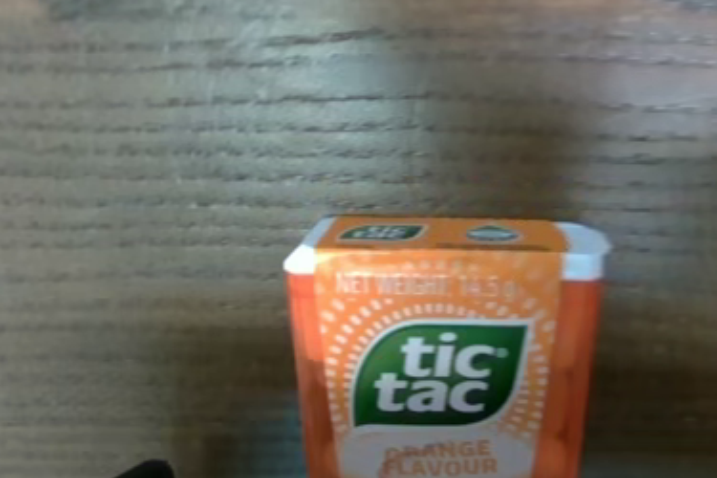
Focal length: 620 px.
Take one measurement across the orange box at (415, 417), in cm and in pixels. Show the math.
Actual span: about 3.7 cm
Opposite edges: (303, 417), (582, 417)
Span in the image = 582 - 303 = 279 px
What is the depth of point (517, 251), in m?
0.074
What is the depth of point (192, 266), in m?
0.088
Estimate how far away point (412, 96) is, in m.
0.080
